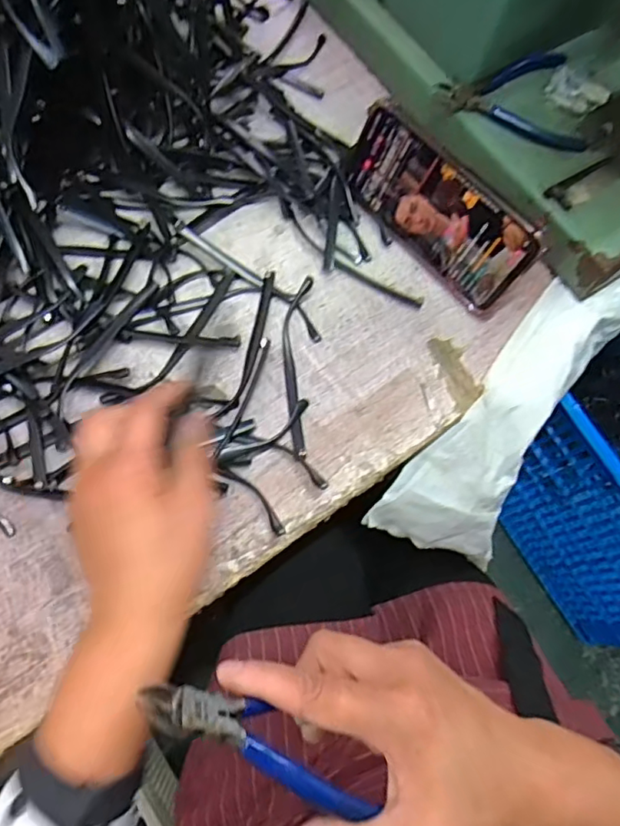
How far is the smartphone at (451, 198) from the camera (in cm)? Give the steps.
Opposite edges: (357, 138), (514, 281)
Actual size across the line of sight ~ 15.9 cm
Apparent size = sqrt((514 - 357)**2 + (281 - 138)**2) = 212 px
Focal length ~ 570 px
Distance from the camera = focal length * actual size / apparent size = 570 * 15.9 / 212 = 42.8 cm
